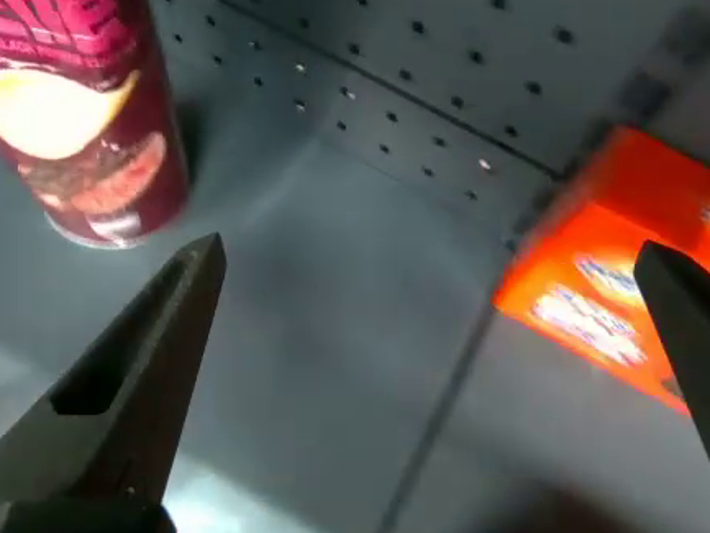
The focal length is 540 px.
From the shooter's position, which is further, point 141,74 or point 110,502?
point 141,74

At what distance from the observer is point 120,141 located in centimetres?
20.9

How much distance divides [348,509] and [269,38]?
0.221 meters

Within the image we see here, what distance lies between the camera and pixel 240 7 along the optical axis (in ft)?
0.850

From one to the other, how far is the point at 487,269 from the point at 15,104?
21.6 cm

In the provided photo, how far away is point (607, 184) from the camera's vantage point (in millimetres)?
190

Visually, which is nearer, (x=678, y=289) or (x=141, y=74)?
(x=678, y=289)

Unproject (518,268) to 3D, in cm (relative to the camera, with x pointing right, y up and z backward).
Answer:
(8.0, -0.1, -25.5)

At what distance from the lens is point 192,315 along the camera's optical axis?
103 mm

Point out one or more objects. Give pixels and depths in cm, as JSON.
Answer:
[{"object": "back can", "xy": [69, 109], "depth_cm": 19.2}]

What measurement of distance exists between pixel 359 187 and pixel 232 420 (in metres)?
0.137

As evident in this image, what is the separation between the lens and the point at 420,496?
23.1 cm

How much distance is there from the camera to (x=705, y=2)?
16.4 cm

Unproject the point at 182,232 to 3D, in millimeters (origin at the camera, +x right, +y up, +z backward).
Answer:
(-84, 17, -273)

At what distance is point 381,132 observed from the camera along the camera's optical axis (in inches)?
11.01

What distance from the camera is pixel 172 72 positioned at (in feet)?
1.026

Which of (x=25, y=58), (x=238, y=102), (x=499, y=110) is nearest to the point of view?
(x=25, y=58)

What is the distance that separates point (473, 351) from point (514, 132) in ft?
0.352
